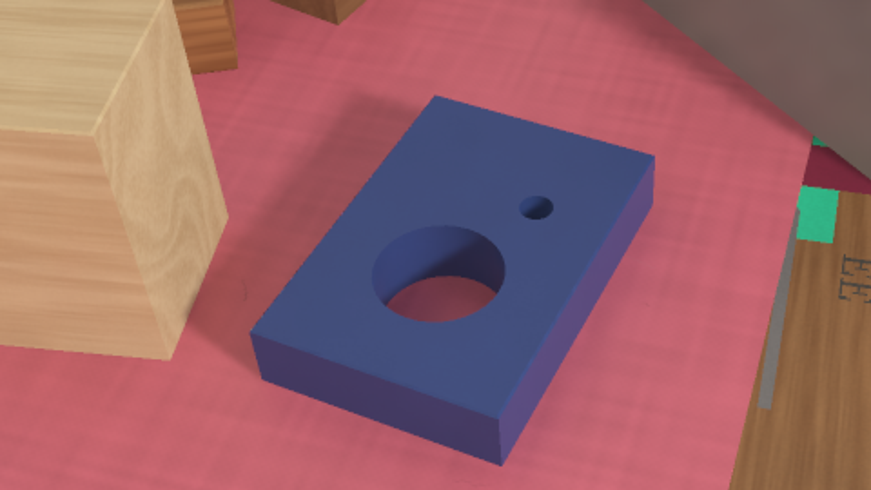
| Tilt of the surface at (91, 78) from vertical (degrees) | 90 |
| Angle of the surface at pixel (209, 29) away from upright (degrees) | 0 |
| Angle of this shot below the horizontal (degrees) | 45 |
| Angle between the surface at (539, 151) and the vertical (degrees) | 90 |
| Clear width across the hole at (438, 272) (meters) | 0.027 |
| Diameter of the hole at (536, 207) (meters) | 0.007 |
